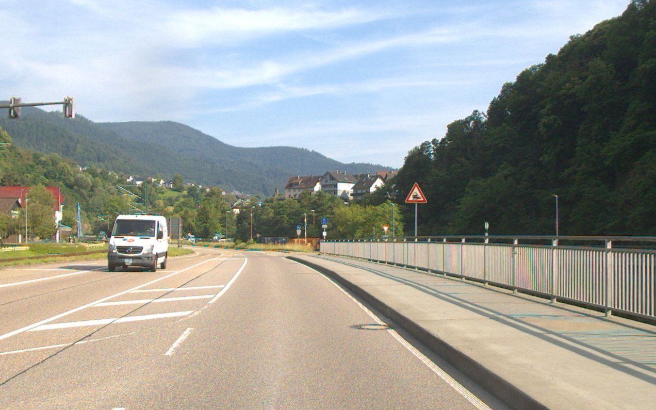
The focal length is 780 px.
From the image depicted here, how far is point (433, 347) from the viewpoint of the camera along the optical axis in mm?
10852

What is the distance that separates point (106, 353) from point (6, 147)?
35.6m

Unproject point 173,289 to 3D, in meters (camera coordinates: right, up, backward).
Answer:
(-4.27, -2.24, -21.49)

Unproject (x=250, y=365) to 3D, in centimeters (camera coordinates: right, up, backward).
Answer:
(-92, -180, -914)

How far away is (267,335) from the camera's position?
12.0m

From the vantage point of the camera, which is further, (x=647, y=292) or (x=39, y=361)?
(x=647, y=292)

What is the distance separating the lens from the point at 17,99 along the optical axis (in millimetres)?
28961

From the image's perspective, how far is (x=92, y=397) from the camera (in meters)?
7.30

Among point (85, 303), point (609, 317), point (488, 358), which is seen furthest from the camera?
point (85, 303)

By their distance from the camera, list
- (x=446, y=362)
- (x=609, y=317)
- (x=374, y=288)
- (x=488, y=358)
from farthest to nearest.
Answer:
(x=374, y=288) > (x=609, y=317) > (x=446, y=362) > (x=488, y=358)

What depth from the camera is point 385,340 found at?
11.5 metres

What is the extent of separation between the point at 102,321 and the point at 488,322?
6.56 metres

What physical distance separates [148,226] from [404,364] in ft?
86.5

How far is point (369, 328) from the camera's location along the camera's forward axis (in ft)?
42.4

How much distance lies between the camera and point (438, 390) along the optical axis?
7.88 meters

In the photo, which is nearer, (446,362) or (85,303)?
(446,362)

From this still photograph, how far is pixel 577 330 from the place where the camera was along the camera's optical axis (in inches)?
429

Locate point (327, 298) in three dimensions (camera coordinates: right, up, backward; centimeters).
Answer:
(-2, -218, -1905)

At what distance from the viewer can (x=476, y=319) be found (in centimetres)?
1240

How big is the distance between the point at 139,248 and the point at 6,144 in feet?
47.7

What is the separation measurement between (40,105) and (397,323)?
65.2 feet

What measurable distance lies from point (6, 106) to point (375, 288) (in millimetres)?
16821

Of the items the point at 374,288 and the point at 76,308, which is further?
the point at 374,288
